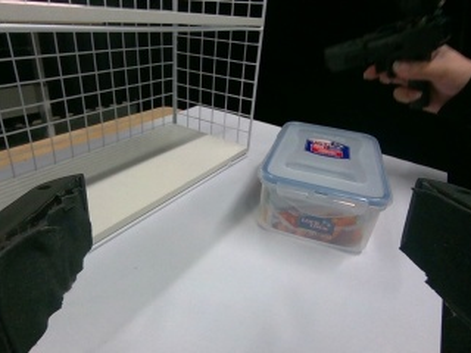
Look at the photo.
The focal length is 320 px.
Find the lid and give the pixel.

(326, 159)

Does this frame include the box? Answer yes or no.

Yes

